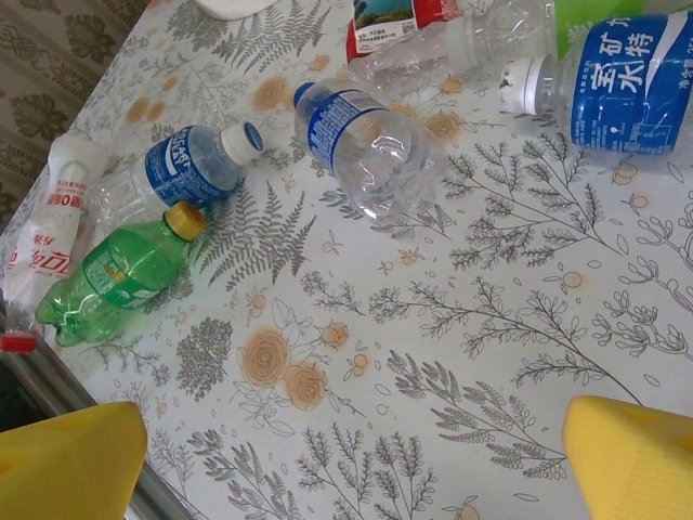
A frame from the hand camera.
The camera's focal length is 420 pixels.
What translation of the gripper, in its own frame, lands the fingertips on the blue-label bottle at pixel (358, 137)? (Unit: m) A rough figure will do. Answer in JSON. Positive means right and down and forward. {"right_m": 0.01, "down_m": -0.03, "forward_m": 0.18}
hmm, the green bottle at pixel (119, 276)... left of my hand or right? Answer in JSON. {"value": "left"}
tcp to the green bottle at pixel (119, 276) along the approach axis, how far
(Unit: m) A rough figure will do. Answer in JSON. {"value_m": 0.22}
